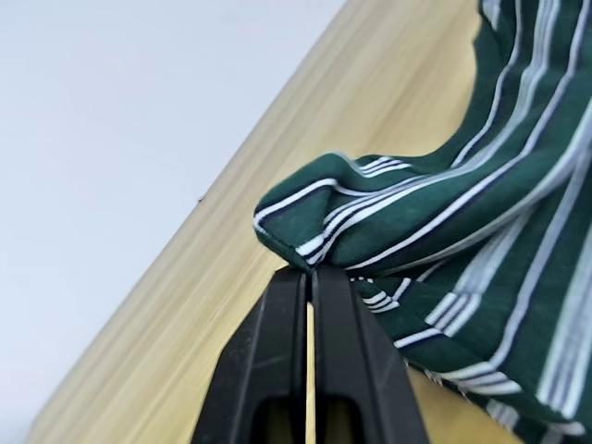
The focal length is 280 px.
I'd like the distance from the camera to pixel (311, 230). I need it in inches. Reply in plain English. The range from the camera to pixel (311, 230) is 3.6 inches.
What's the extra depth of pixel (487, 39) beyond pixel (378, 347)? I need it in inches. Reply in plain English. The depth gap between pixel (378, 347) and the farther pixel (487, 39) is 7.7 inches.
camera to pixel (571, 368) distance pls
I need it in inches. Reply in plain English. The distance from the camera to pixel (571, 368) is 4.6 inches.
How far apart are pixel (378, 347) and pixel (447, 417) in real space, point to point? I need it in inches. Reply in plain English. The Euclidean distance from pixel (378, 347) to pixel (447, 417) measures 5.5 inches.
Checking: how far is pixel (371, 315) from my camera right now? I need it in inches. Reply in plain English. Pixel (371, 315) appears at a camera distance of 2.6 inches.
